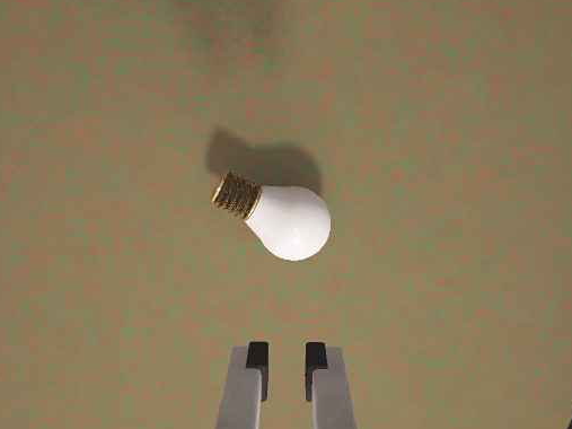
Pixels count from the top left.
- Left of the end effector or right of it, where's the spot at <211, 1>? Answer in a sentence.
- For alignment with the spot at <211, 1>, the direction of travel is left.
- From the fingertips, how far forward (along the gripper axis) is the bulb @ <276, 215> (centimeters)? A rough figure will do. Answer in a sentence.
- The gripper's remaining advance to be level with the bulb @ <276, 215> is 11 cm.
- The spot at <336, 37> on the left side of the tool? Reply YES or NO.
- NO
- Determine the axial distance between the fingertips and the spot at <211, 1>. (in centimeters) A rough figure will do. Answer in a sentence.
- Ignoring sideways offset, the spot at <211, 1> is ahead of the fingertips along the approach axis by 15 cm.
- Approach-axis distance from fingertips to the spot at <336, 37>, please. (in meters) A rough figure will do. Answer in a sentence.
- The gripper's remaining advance to be level with the spot at <336, 37> is 0.16 m.
